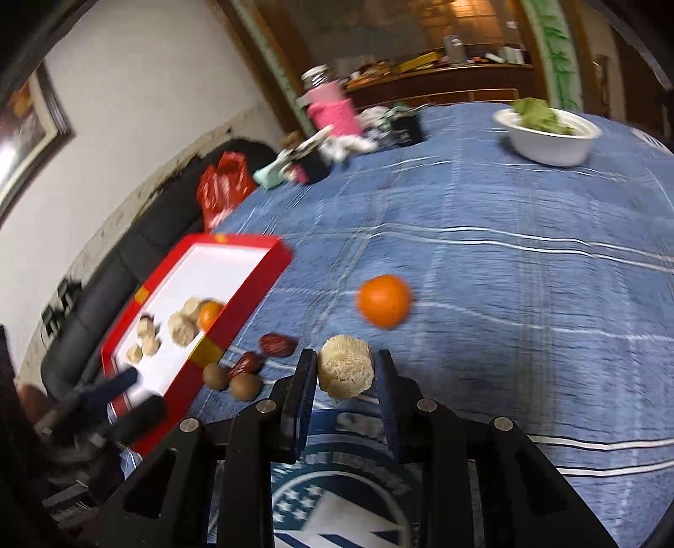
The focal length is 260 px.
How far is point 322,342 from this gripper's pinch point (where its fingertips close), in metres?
0.052

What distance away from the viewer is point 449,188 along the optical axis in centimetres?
24.4

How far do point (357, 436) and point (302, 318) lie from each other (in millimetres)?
104

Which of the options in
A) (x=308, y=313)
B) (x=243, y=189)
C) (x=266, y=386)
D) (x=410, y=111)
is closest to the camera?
(x=266, y=386)

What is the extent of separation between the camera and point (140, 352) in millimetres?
258

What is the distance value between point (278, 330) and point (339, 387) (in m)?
0.110

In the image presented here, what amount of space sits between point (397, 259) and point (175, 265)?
378 millimetres

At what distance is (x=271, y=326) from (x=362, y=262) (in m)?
0.094

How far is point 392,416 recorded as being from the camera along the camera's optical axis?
7.3cm

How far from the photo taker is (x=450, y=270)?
17.8 centimetres

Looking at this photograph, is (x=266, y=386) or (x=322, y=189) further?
(x=322, y=189)

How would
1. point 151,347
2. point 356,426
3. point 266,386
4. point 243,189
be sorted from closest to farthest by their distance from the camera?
point 356,426 < point 266,386 < point 151,347 < point 243,189

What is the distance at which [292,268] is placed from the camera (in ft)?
0.845

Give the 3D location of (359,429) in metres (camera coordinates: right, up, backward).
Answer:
(0.008, -0.078, -0.129)

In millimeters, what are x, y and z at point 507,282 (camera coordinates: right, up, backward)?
(112, 5, -152)

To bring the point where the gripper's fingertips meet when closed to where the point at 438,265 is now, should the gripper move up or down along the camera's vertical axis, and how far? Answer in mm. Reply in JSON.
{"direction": "up", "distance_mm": 55}

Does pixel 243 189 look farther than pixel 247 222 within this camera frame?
Yes

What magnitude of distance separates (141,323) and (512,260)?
0.406 meters

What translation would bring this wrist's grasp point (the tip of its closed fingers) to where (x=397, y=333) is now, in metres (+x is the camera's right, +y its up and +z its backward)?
(0.034, 0.008, -0.033)

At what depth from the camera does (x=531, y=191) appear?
0.643 ft

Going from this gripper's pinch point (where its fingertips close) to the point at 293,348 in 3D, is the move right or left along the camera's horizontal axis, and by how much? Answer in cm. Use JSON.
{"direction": "left", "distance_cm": 3.8}

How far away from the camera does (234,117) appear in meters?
1.318

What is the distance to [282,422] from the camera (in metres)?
0.070

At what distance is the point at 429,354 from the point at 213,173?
3.355 ft

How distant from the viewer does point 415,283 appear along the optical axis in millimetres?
182

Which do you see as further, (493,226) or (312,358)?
(493,226)

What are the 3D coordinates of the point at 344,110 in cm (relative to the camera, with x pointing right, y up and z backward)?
(0.1, 34.4, -41.2)
